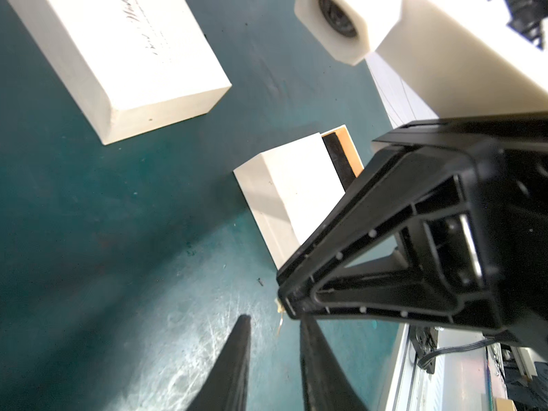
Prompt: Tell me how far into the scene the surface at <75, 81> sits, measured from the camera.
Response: 4.4 in

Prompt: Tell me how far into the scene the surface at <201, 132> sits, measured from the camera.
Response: 6.7 in

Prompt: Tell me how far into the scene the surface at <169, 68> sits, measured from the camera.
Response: 5.0 in

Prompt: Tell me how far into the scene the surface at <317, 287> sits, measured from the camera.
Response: 3.8 in

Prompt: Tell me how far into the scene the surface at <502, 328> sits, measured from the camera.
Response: 3.0 in

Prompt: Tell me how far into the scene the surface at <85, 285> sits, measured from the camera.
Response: 4.3 in

